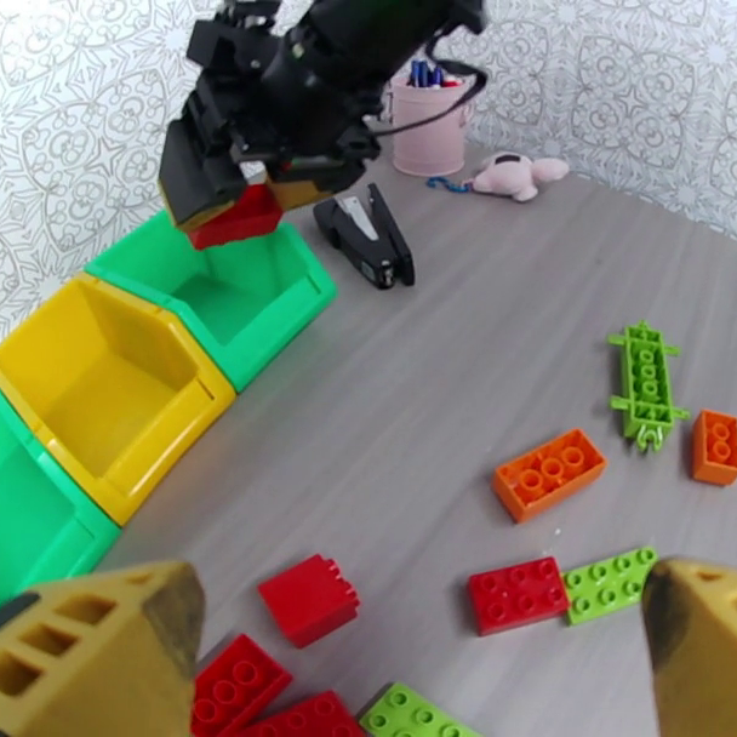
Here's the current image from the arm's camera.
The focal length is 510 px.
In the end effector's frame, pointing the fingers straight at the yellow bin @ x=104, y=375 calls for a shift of 10.3 inches to the left and 4.0 inches down.
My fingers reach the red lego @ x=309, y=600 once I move 2.1 inches to the left, 5.1 inches down and 3.4 inches forward.
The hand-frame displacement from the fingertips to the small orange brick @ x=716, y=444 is 8.1 inches to the right, 4.1 inches down and 6.7 inches forward.
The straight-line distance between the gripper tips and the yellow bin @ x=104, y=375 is 15.1 inches.
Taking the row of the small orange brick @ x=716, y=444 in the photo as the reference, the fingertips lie below it.
